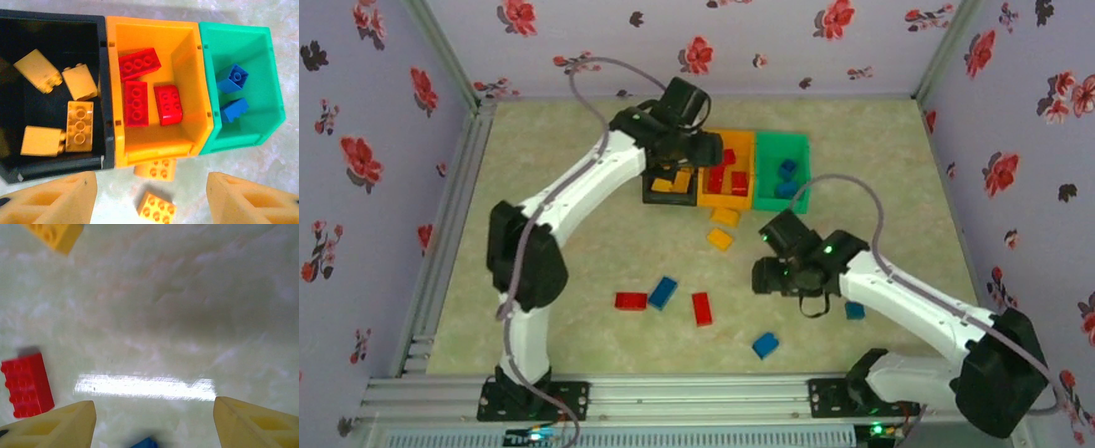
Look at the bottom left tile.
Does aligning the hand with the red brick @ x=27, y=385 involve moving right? no
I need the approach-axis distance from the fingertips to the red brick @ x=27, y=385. 7.6 cm
